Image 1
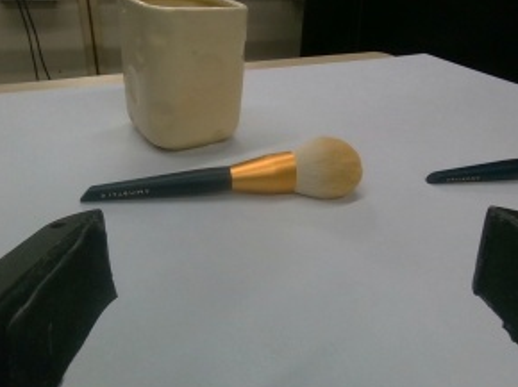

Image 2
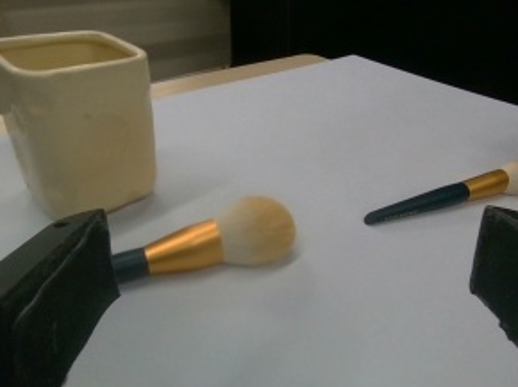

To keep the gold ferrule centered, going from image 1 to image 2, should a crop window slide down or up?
down

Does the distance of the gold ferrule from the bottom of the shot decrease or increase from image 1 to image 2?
decrease

